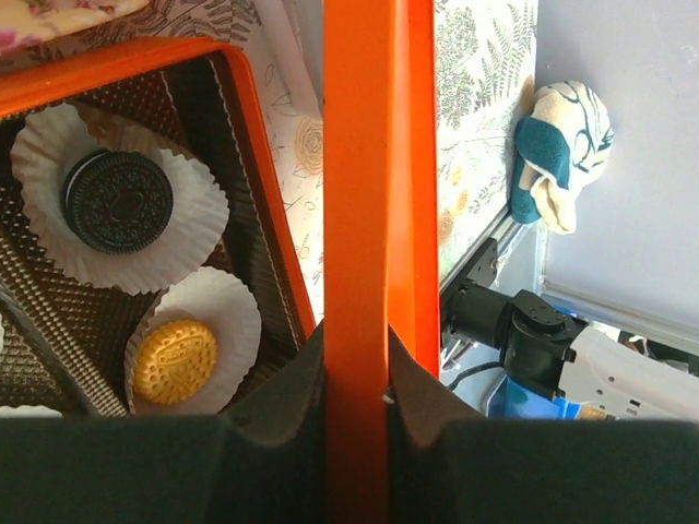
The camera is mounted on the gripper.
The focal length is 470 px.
Imagine sliding the golden cookie at (177,357) to where the black cookie at (116,191) is: how far left/right, up/down and forward/back does it go, by the camera's axes? Round it. Answer: 1 cm left / 8 cm up / 5 cm back
Compared with 2 cm, is the black cookie at (116,191) narrower? (Y/N) Answer: N
